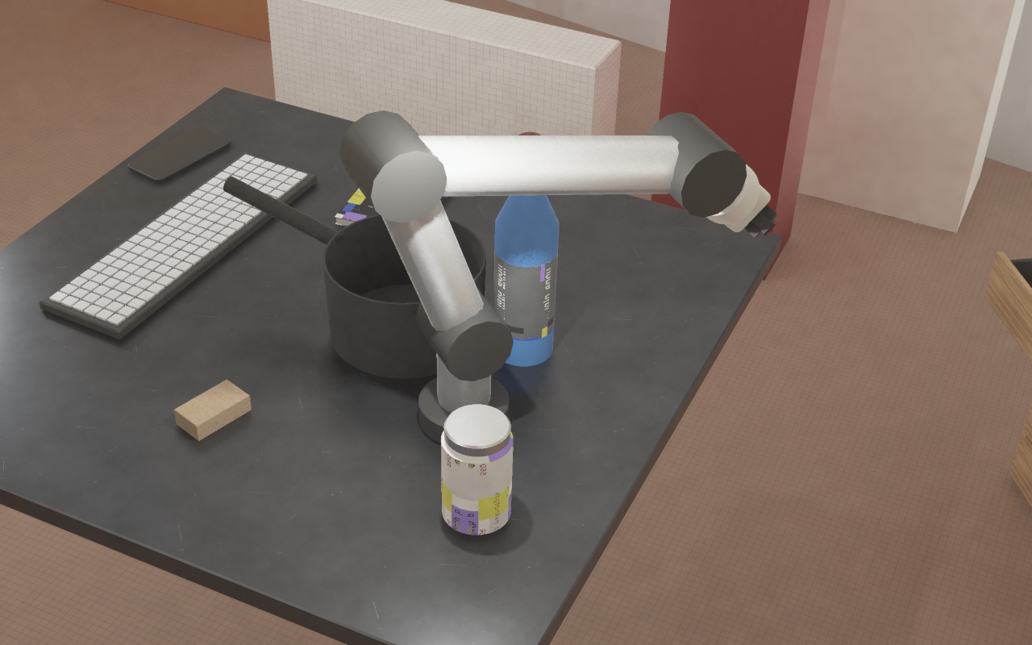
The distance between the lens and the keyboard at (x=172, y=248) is 1.92 m.
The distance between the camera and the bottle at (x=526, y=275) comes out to 1.69 m.
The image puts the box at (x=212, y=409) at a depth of 1.65 m.
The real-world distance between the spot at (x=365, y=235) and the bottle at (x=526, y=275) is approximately 0.26 m.
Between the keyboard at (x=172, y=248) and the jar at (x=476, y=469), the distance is 0.67 m.
